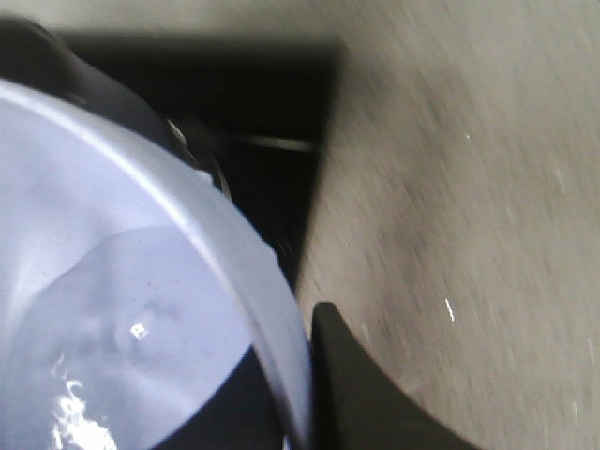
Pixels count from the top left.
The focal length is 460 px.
Of pixel (x=466, y=140) and pixel (x=284, y=368), the more remote from the camera is pixel (x=466, y=140).
Of pixel (x=350, y=114) and pixel (x=110, y=319), the more remote from the camera is pixel (x=350, y=114).
Of pixel (x=412, y=154) and pixel (x=570, y=407), the more remote from the camera is pixel (x=412, y=154).
